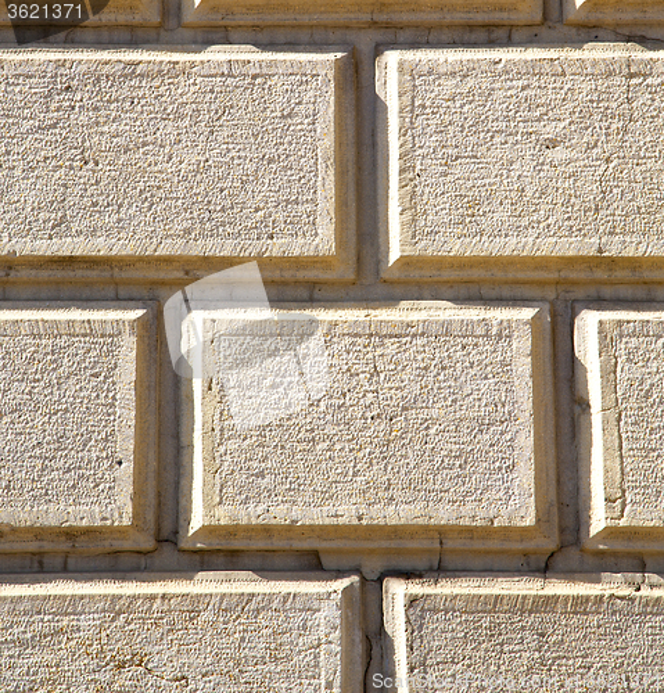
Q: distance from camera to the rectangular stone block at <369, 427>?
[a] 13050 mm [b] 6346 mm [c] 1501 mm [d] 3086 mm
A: c
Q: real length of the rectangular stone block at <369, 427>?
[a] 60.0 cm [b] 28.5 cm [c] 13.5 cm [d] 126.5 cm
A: a
